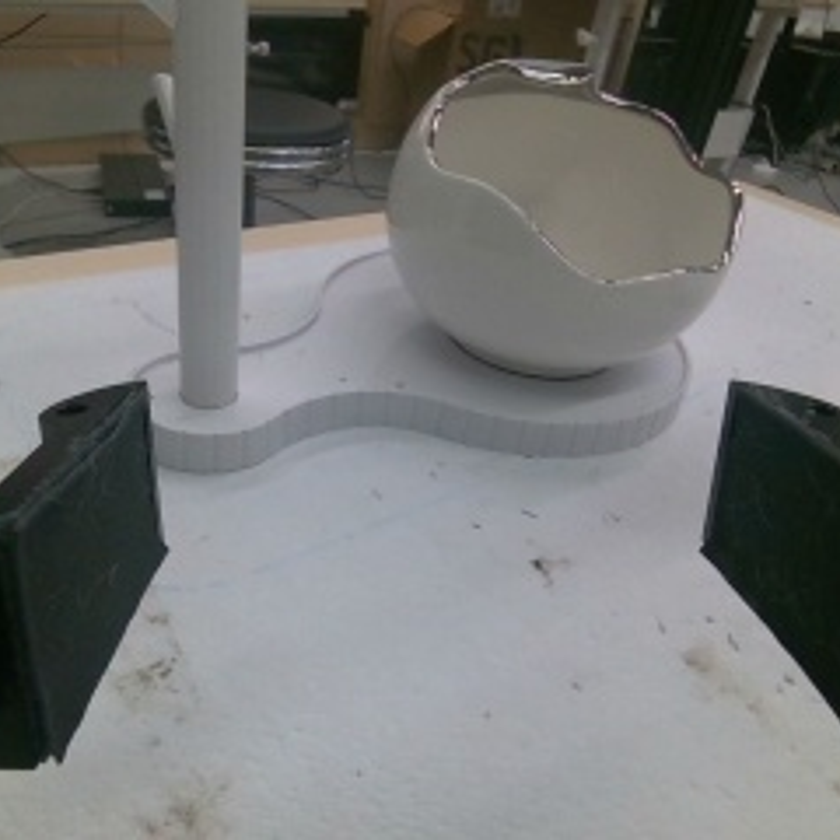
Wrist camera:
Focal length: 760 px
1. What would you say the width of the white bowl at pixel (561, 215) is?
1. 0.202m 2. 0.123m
2.
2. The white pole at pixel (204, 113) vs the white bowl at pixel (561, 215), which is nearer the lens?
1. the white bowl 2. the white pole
2.
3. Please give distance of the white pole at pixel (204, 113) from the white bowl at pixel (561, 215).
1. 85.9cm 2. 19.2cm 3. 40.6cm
2.
